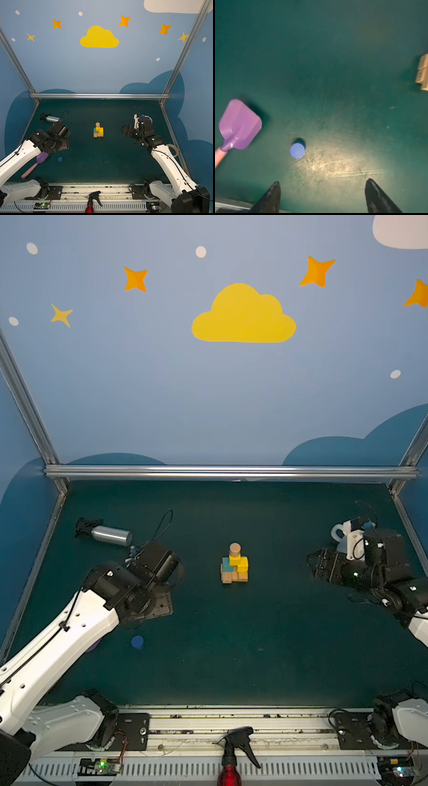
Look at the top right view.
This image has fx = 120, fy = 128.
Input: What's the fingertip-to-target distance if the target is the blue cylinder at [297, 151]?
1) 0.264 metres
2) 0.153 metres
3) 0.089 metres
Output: 2
